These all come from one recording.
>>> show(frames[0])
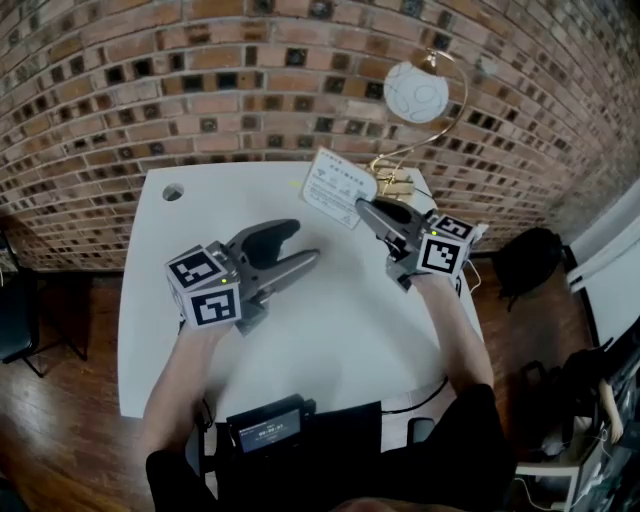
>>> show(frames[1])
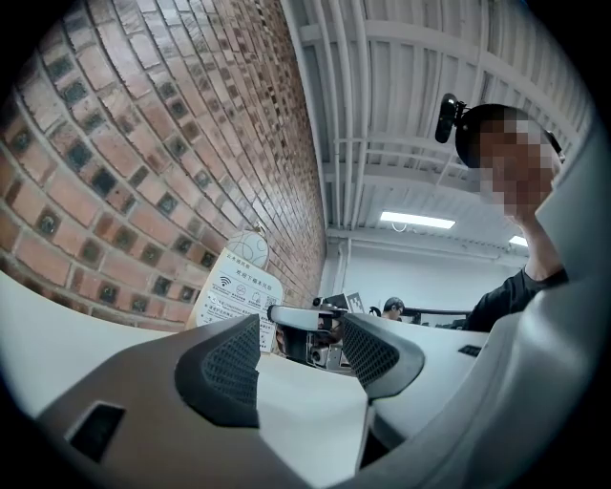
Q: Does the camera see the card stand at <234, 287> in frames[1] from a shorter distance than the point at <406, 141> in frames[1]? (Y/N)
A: Y
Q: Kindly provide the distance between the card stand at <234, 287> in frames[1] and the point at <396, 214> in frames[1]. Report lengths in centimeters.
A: 226.7
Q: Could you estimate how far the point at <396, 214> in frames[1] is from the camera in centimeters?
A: 185.2
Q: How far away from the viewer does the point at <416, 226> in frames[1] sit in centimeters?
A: 255.7
